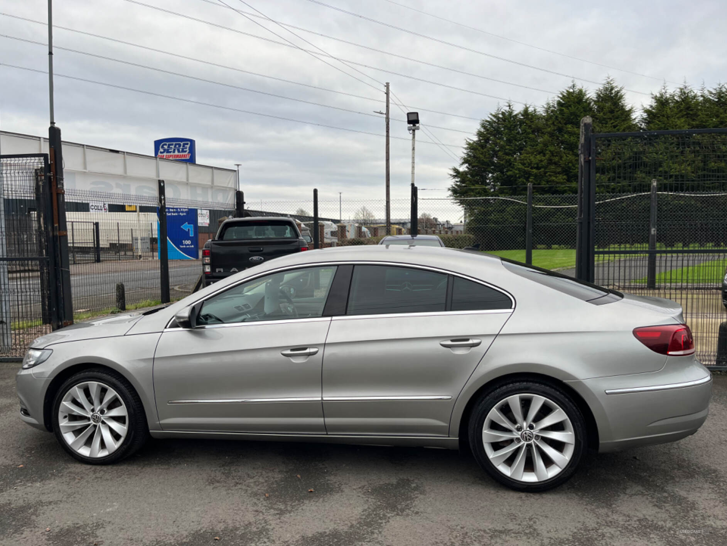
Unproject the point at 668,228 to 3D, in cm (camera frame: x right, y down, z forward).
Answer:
(344, -50, 659)

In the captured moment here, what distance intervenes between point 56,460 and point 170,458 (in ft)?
2.74

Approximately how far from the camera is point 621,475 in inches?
154

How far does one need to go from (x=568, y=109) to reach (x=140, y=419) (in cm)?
3985

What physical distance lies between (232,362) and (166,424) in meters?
0.68

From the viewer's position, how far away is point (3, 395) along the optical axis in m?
6.00

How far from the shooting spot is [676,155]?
21.6 ft

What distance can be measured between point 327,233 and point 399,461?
22858 millimetres

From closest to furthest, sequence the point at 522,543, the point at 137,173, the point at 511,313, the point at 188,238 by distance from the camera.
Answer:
the point at 522,543 → the point at 511,313 → the point at 188,238 → the point at 137,173

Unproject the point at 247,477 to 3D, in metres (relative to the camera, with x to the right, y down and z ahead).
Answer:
(-0.79, 1.39, 3.95)

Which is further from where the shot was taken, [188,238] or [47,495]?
[188,238]

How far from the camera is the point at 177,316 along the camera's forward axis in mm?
4052

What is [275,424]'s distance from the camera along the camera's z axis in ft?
12.8

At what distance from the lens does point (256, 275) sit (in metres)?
4.13

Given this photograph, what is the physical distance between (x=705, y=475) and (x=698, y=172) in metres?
3.98

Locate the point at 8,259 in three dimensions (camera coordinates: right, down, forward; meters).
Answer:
(-4.51, -0.17, 7.39)

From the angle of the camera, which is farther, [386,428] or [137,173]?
[137,173]

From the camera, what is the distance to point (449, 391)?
12.0 feet

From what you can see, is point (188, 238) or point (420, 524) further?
point (188, 238)

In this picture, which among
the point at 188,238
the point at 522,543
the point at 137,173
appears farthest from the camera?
the point at 137,173

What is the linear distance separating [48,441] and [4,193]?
4.38 meters

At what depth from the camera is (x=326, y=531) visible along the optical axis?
3202mm

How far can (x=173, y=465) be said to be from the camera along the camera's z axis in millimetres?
4166
